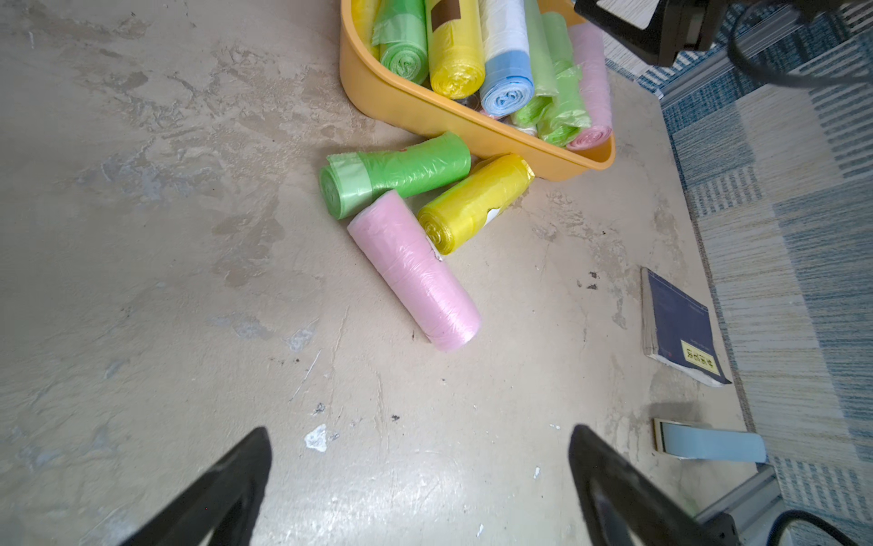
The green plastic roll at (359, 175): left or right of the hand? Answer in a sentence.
The green plastic roll at (359, 175) lies to the gripper's left.
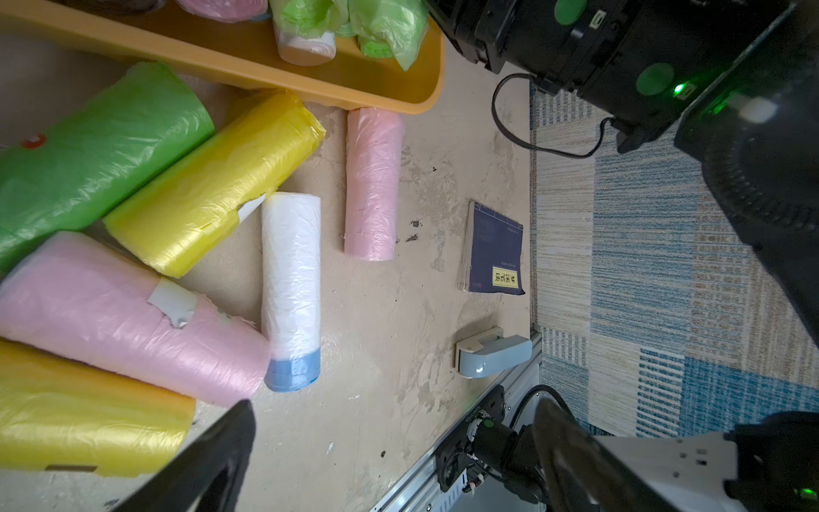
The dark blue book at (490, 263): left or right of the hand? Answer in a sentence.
The dark blue book at (490, 263) lies to the gripper's right.
